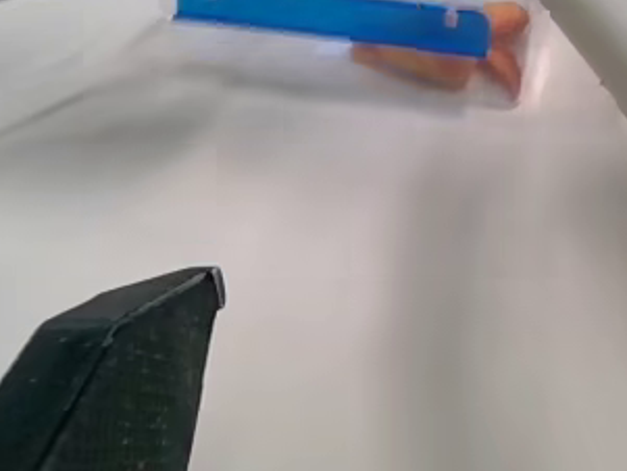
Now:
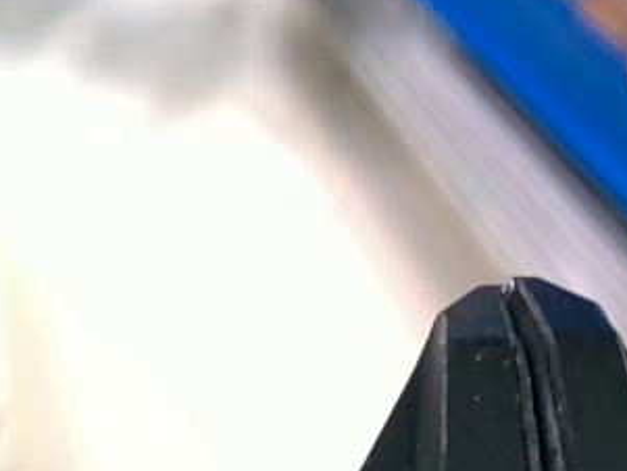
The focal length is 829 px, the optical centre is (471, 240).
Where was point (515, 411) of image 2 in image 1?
on the gripper
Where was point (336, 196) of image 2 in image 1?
out of view
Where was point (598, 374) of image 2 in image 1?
on the gripper
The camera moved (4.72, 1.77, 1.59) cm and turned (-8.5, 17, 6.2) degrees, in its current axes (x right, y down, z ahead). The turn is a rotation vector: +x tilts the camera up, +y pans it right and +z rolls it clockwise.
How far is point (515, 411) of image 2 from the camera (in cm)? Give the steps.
Match in image 1: it moves with the camera, so can't triangulate
Depth by eye ≈ 6.8 cm
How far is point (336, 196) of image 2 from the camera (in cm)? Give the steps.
Match in image 1: out of view, so can't triangulate
Depth by eye ≈ 24.0 cm
